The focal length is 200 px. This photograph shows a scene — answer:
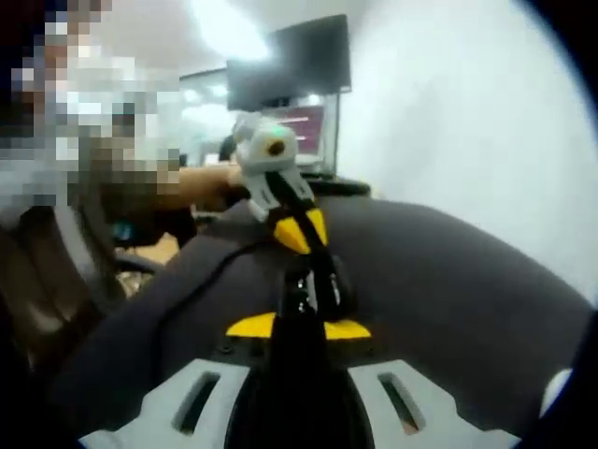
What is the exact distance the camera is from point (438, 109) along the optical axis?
0.540m

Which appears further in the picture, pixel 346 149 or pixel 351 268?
pixel 346 149

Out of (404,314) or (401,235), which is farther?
(401,235)

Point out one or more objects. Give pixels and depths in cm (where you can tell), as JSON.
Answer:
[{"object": "dark monitor", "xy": [290, 62], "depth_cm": 62.4}, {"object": "glossy black charging case", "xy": [315, 282]}, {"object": "black cable", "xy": [220, 267]}]

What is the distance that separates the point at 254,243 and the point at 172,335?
0.563 feet

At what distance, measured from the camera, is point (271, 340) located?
77 mm

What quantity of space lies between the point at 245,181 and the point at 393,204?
1.850 feet

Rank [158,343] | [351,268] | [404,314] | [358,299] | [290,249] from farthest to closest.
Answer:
[290,249]
[351,268]
[358,299]
[404,314]
[158,343]

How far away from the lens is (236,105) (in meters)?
0.874

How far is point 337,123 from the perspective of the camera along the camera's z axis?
204.5 centimetres

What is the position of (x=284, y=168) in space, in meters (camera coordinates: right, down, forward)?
(-0.021, -0.084, 0.281)

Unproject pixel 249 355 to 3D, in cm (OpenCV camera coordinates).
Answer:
(-2.0, 5.2, 6.5)

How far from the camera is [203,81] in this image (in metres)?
2.109

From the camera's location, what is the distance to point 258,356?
0.214 ft

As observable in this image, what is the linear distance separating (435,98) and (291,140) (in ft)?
2.483

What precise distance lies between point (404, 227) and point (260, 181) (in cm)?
29.5

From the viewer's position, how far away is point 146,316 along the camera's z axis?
10.6 centimetres

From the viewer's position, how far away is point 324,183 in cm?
134.6
